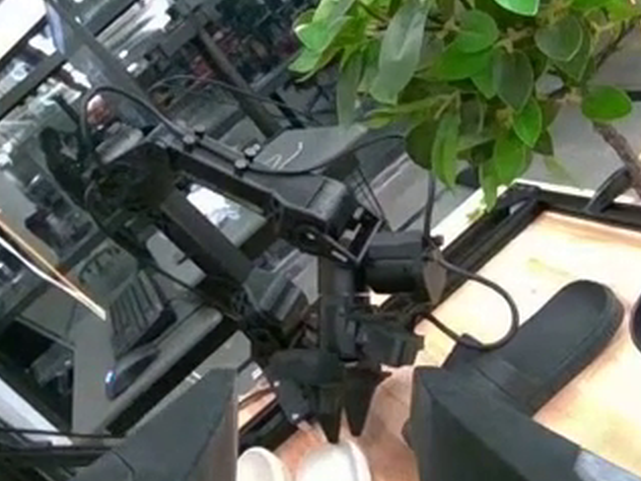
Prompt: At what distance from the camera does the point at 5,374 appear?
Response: About 357.4 centimeters.

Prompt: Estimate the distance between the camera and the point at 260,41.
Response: About 421.0 centimeters.

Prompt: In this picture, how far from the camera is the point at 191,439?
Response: About 7.5 centimeters.

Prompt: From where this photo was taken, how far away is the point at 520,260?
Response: About 84.4 centimeters.

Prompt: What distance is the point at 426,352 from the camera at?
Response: About 81.3 centimeters.

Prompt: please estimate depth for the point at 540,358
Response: About 63.0 centimeters.

